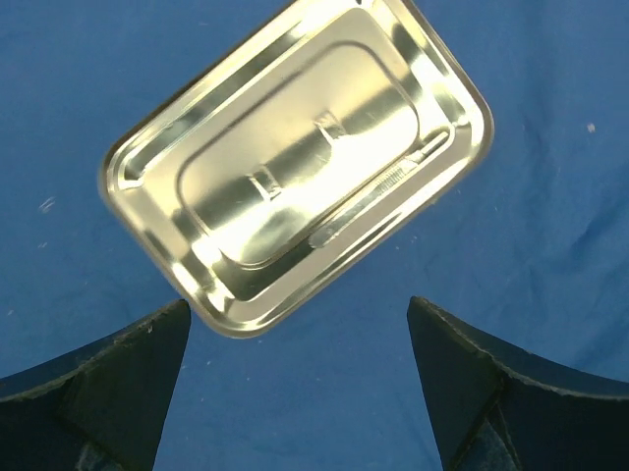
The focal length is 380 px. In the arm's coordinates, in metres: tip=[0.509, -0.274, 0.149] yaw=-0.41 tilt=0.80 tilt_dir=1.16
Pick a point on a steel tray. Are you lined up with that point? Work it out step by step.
Steel tray: at (341, 118)
Where the gripper would land if lowered straight down: (306, 264)
Gap right in the picture ≈ 0.025 m
Gap up in the picture ≈ 0.103 m
Picture right, in the arm's axes = (cos(yaw), sin(yaw)) = (cos(-0.41), sin(-0.41)) = (0.917, -0.399)
Picture up, in the arm's axes = (-sin(yaw), cos(yaw)) = (0.399, 0.917)
Move = gap right * picture right + gap up * picture up = 0.025 * (0.917, -0.399) + 0.103 * (0.399, 0.917) = (0.064, 0.084) m
New position = tip + move = (0.509, -0.274) + (0.064, 0.084) = (0.573, -0.190) m
Length of the move = sqrt(0.064^2 + 0.084^2) = 0.106 m
Lined up (within 0.02 m)? 0.106 >= 0.02, so no
